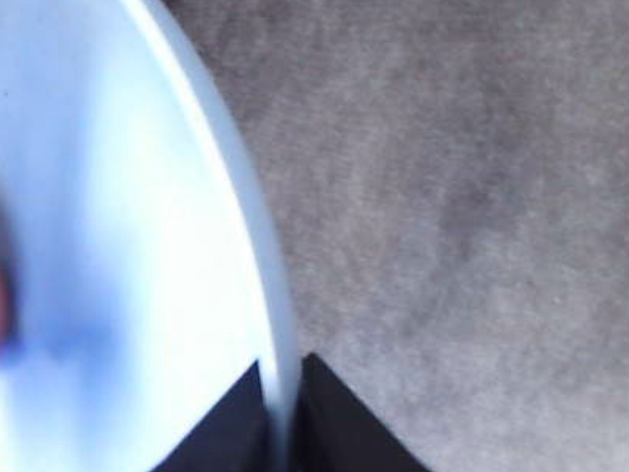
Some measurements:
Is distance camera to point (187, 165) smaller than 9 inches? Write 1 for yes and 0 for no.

1

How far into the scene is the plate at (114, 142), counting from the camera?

5.8 inches

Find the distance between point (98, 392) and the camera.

6.6 inches

